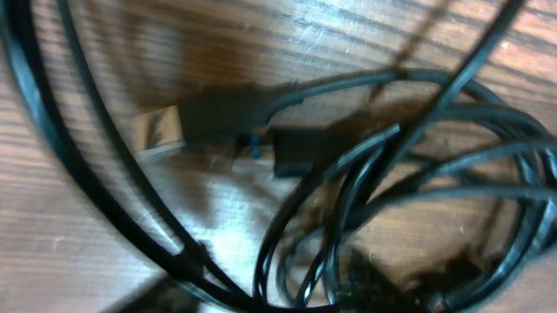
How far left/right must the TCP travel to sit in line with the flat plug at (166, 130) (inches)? Left: 1.2 in
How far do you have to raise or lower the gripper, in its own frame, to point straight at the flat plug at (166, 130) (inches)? Up: 1.7 in
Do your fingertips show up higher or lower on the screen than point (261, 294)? Higher
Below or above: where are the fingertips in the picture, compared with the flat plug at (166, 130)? Below
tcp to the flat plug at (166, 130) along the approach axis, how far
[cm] About 0.6 cm
